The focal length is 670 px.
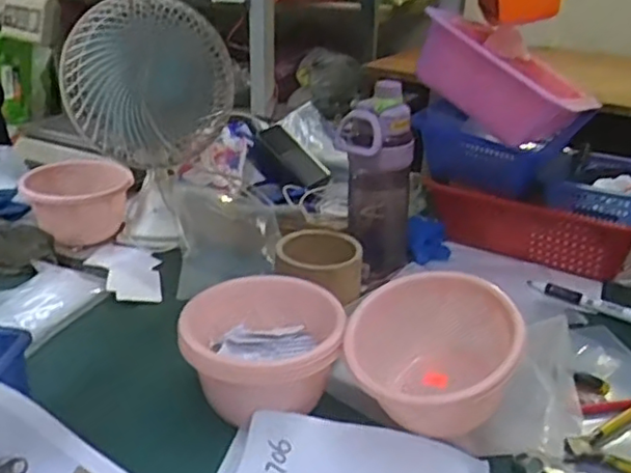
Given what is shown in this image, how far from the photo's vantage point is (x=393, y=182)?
811mm

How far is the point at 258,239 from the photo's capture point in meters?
0.91

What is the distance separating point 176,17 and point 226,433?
527mm

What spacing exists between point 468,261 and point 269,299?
1.157 feet

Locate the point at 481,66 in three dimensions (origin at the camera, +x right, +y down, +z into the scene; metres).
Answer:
(0.206, -0.211, 0.832)

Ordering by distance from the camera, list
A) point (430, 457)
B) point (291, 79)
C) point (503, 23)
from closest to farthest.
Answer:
point (430, 457), point (503, 23), point (291, 79)

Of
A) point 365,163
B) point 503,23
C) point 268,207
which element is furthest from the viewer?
point 503,23

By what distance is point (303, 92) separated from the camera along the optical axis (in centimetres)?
269.2

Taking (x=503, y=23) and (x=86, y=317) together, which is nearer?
(x=86, y=317)

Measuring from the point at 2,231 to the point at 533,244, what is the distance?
71.7 cm

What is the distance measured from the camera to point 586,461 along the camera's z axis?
23.56 inches

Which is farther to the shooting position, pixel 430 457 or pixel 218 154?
pixel 218 154

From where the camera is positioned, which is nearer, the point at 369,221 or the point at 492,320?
the point at 492,320

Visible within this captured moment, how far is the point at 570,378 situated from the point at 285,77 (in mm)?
2159

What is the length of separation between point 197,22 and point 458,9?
0.37 metres

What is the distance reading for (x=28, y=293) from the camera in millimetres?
805

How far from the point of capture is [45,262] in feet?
2.88

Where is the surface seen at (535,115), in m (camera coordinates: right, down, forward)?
(0.271, -0.150, 0.828)

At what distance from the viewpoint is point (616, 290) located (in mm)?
893

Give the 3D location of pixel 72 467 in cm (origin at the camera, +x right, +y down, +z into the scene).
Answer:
(-19.2, 18.2, 53.1)

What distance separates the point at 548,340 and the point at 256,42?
28.47 inches

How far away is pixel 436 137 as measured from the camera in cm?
93.4

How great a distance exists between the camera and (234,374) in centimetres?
58.2
